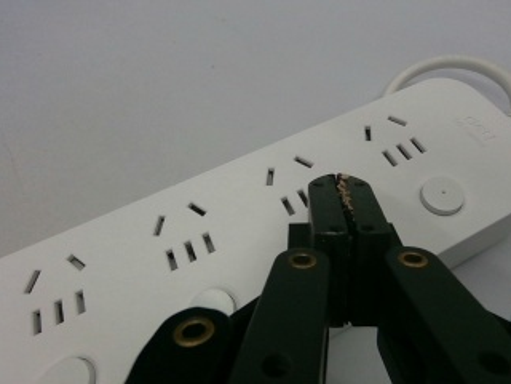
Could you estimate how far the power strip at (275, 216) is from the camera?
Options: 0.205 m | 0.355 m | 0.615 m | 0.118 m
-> 0.118 m
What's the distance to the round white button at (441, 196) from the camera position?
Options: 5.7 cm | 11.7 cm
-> 11.7 cm
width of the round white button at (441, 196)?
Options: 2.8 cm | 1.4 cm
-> 1.4 cm
